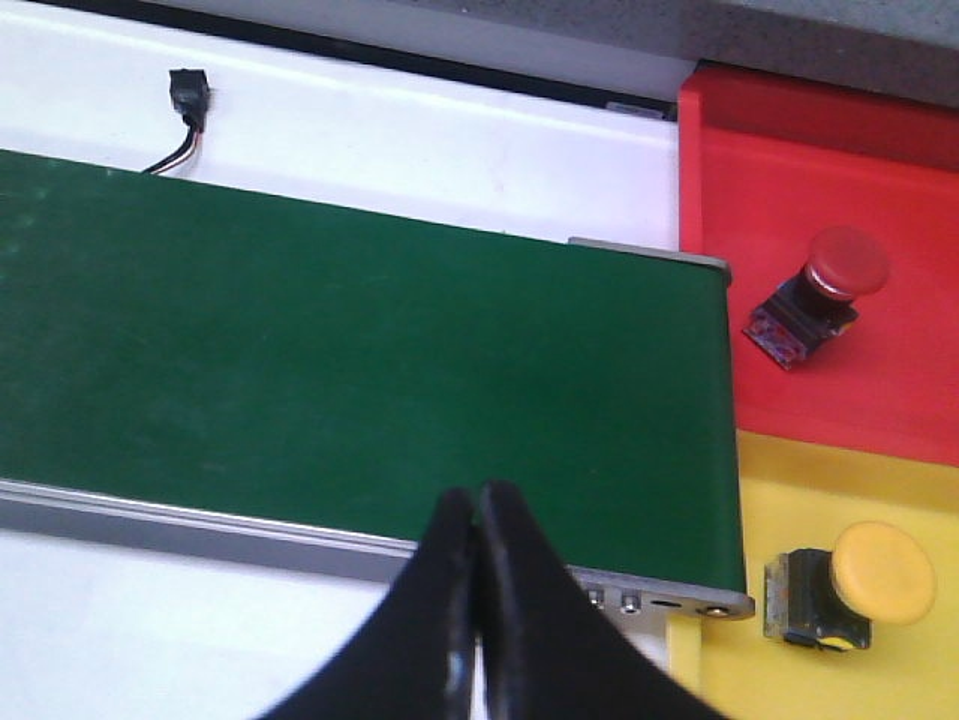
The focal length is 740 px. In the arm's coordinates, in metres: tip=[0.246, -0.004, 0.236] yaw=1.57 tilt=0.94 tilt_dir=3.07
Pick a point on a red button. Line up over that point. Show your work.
Red button: at (847, 263)
Going straight down, the gripper lands at: (453, 697)
Gap right in the image ≈ 0.182 m
Gap up in the image ≈ 0.182 m
Image right, in the arm's axes = (cos(yaw), sin(yaw)) = (cos(1.57), sin(1.57)) = (0.001, 1.000)
Image up, in the arm's axes = (-sin(yaw), cos(yaw)) = (-1.000, 0.001)
Move = gap right × image right + gap up × image up = 0.182 × (0.001, 1.000) + 0.182 × (-1.000, 0.001) = (-0.182, 0.182) m
Target = tip + move = (0.246, -0.004) + (-0.182, 0.182) = (0.064, 0.178) m
Distance to move = √((-0.182)² + 0.182²) = 0.257 m
Lined up before the move (within 0.02 m)? 0.257 ≥ 0.02, so no
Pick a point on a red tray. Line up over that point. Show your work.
Red tray: at (784, 158)
Going straight down, the gripper lands at: (453, 697)
Gap right in the image ≈ 0.217 m
Gap up in the image ≈ 0.328 m
Image right, in the arm's axes = (cos(yaw), sin(yaw)) = (cos(1.57), sin(1.57)) = (0.001, 1.000)
Image up, in the arm's axes = (-sin(yaw), cos(yaw)) = (-1.000, 0.001)
Move = gap right × image right + gap up × image up = 0.217 × (0.001, 1.000) + 0.328 × (-1.000, 0.001) = (-0.328, 0.217) m
Target = tip + move = (0.246, -0.004) + (-0.328, 0.217) = (-0.082, 0.213) m
Distance to move = √((-0.328)² + 0.217²) = 0.393 m
Lined up before the move (within 0.02 m)? 0.393 ≥ 0.02, so no
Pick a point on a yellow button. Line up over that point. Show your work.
Yellow button: at (884, 576)
Going straight down, the gripper lands at: (453, 697)
Gap right in the image ≈ 0.158 m
Gap up in the image ≈ 0.039 m
Image right, in the arm's axes = (cos(yaw), sin(yaw)) = (cos(1.57), sin(1.57)) = (0.001, 1.000)
Image up, in the arm's axes = (-sin(yaw), cos(yaw)) = (-1.000, 0.001)
Move = gap right × image right + gap up × image up = 0.158 × (0.001, 1.000) + 0.039 × (-1.000, 0.001) = (-0.039, 0.158) m
Target = tip + move = (0.246, -0.004) + (-0.039, 0.158) = (0.207, 0.154) m
Distance to move = √((-0.039)² + 0.158²) = 0.163 m
Lined up before the move (within 0.02 m)? 0.163 ≥ 0.02, so no
